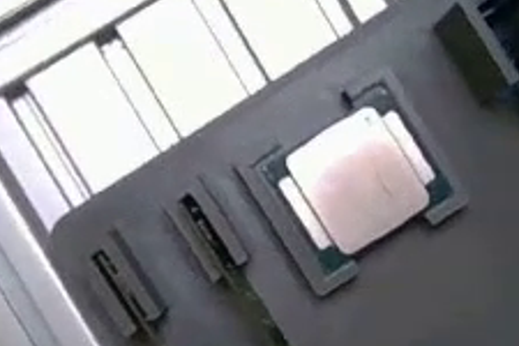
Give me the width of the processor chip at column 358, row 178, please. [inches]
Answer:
I'd estimate 1.9 inches.
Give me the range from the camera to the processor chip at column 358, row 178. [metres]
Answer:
0.320 metres, roughly.
